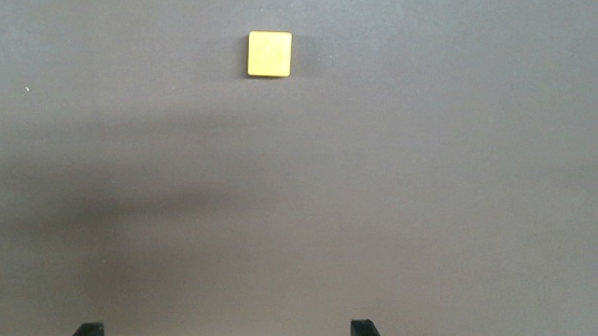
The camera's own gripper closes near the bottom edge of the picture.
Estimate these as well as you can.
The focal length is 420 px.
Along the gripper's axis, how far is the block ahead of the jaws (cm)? 34.3 centimeters
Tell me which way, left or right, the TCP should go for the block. Right
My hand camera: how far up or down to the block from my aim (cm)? Up: 16.2 centimeters
